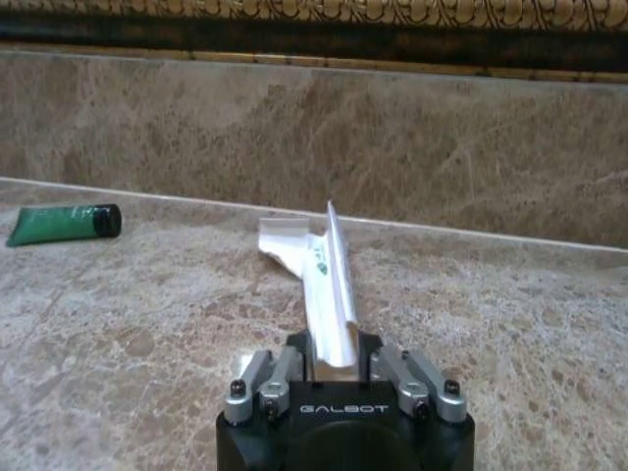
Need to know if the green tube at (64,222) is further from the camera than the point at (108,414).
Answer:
yep
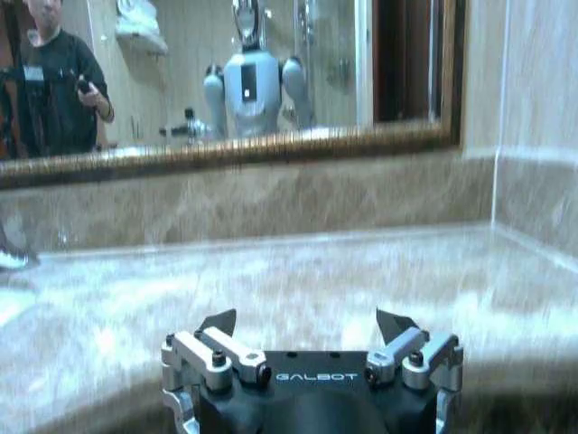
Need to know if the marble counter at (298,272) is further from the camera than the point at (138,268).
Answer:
nope
